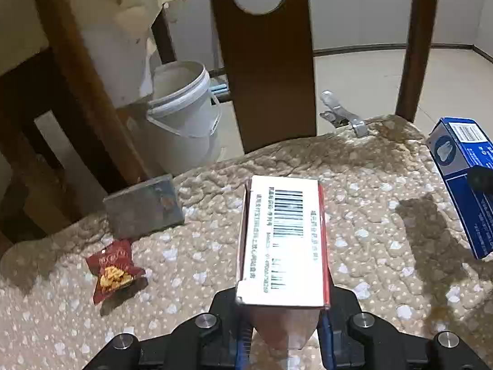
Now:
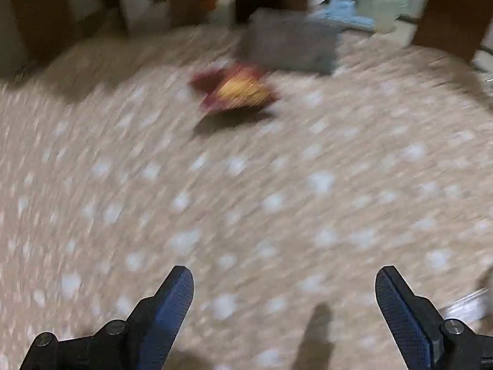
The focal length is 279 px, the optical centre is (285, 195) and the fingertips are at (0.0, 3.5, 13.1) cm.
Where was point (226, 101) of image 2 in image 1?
[106, 292]
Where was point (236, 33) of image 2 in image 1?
[102, 218]
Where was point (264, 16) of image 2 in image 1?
[111, 203]
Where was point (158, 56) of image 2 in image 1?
[63, 248]
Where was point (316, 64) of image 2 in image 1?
[167, 218]
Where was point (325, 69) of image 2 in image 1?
[176, 219]
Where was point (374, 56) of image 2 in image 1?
[213, 185]
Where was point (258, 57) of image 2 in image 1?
[123, 233]
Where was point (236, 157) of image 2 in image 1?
[127, 329]
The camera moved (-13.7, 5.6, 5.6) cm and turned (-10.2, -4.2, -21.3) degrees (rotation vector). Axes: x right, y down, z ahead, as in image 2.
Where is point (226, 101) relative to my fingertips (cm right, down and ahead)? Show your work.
Same point in image 1: (106, 292)
Lens distortion: too large to triangulate
Depth by eye ≈ 19.4 cm
Right of the camera ≈ -4.3 cm
Down from the camera ≈ -6.9 cm
From the fingertips = (right, down, depth) − fingertips = (-4.3, -6.9, 19.4) − (0.0, 3.5, 13.1) = (-4.3, -10.4, 6.3) cm
Between the fingers? no
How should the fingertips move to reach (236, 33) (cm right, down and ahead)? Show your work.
Same point in image 1: (102, 218)
Lens distortion: too large to triangulate
Depth by eye ≈ 23.5 cm
Right of the camera ≈ -4.7 cm
Down from the camera ≈ -15.6 cm
From the fingertips = (right, down, depth) − fingertips = (-4.7, -15.6, 23.5) − (0.0, 3.5, 13.1) = (-4.7, -19.1, 10.4) cm
Between the fingers? no
